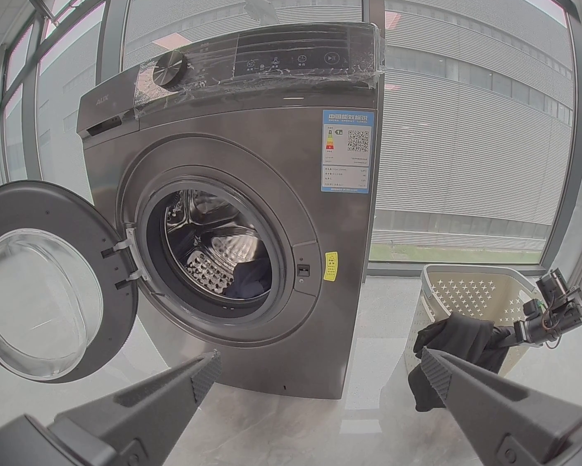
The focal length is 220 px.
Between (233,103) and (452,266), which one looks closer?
(233,103)

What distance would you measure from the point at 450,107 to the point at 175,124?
1.167 meters

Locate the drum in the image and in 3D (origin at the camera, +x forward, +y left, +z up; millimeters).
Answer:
(211, 270), at (705, 268, -123)

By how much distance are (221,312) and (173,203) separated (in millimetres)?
267

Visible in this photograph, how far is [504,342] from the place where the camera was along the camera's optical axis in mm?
302

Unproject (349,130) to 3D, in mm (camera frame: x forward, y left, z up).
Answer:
(258, -74, 134)

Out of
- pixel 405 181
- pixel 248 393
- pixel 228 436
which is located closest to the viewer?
pixel 228 436

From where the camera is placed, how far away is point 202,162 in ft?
1.069

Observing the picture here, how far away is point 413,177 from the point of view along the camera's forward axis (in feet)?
3.184

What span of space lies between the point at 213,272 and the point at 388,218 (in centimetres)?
89.0

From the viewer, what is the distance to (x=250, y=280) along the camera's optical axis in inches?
21.05

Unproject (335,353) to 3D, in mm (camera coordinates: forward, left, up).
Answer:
(421, -93, -264)

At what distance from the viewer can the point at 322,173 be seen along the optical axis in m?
0.287

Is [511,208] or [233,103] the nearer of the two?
[233,103]

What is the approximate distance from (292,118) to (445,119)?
102.4 cm

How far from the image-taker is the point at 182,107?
11.17 inches

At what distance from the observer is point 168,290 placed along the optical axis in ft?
1.495

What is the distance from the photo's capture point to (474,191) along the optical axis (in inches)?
36.27
